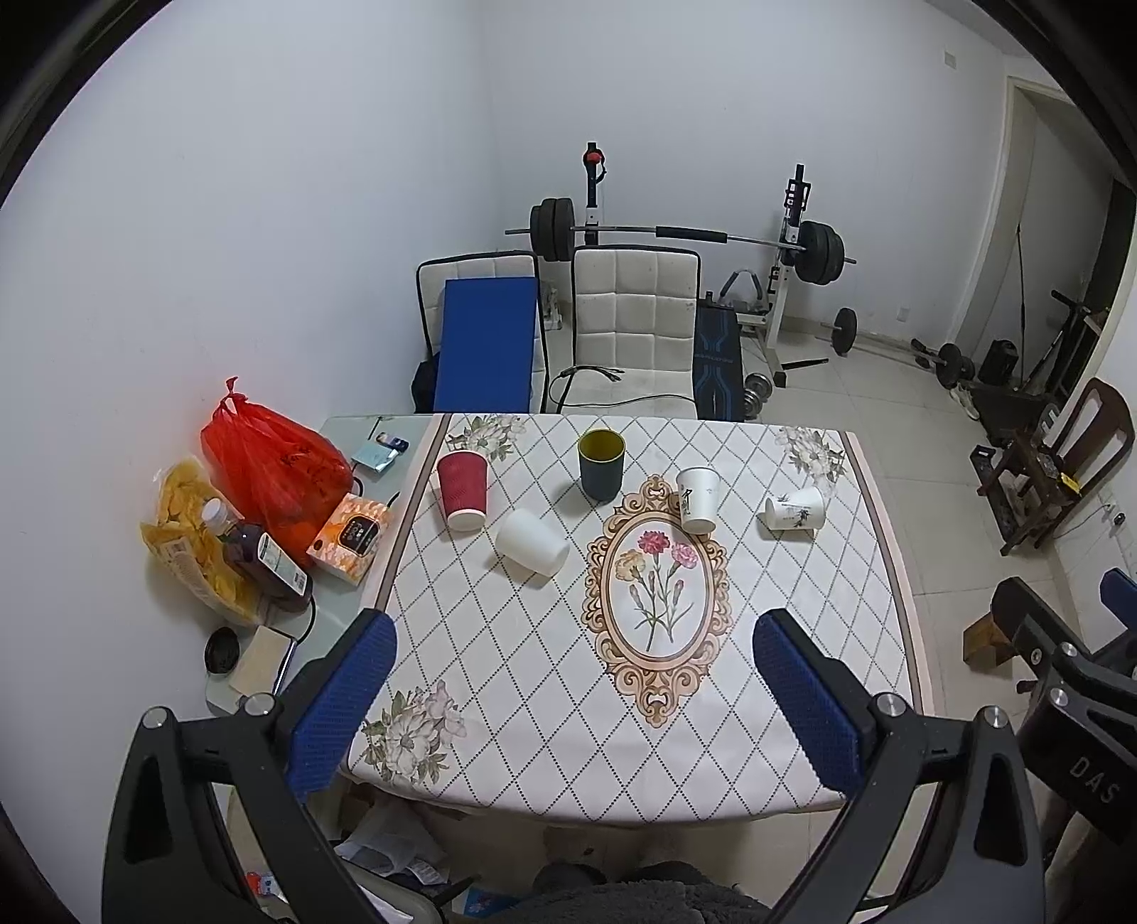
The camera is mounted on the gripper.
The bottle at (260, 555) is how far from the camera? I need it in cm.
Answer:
50.2 cm
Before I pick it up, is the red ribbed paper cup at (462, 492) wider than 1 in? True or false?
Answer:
True
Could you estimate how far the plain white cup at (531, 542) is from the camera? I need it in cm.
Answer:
60.6 cm
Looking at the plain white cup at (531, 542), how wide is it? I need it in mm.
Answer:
73 mm
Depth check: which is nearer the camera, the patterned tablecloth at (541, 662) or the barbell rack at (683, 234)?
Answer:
The patterned tablecloth
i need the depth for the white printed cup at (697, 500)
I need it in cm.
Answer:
64.5 cm
